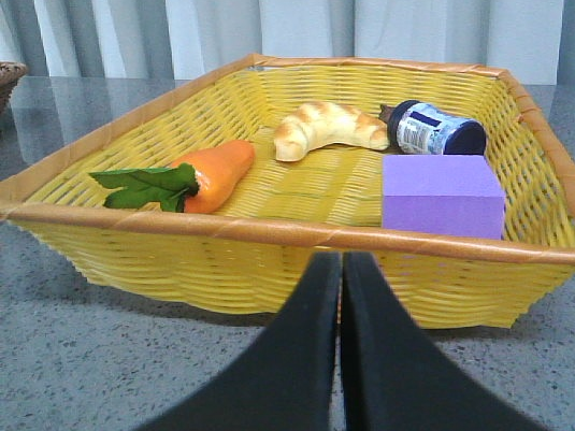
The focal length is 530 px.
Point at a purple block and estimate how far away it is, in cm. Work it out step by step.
Location: (445, 195)
Opposite edges: (383, 194), (504, 197)
Span in the image = √((504 - 383)² + (197 - 194)²) = 121 px
Real span ≈ 5.9 cm
Depth = focal length × real span / span in the image = 530 × 5.9 / 121 = 25.8 cm
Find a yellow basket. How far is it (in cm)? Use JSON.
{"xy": [234, 260], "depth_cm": 24.1}
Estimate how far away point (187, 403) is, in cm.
6.1
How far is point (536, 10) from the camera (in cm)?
69.2
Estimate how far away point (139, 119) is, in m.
0.370
